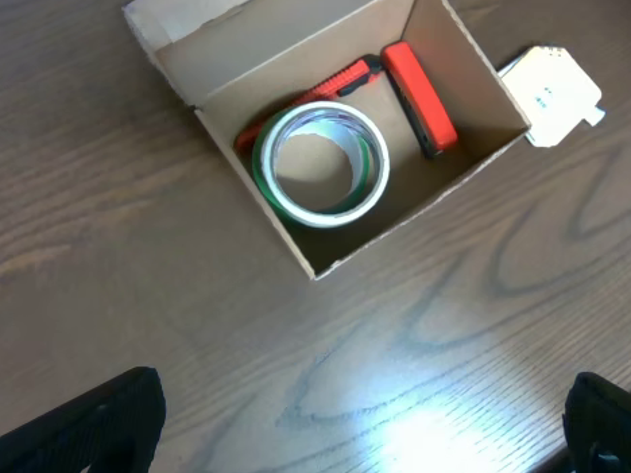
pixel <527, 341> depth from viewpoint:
380 mm.
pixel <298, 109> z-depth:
316 mm.
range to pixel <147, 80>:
395 mm.
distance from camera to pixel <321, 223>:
309 mm.
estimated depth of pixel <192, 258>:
380 mm.
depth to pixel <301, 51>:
311 mm.
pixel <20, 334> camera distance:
370 mm.
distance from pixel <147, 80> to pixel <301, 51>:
158 mm.
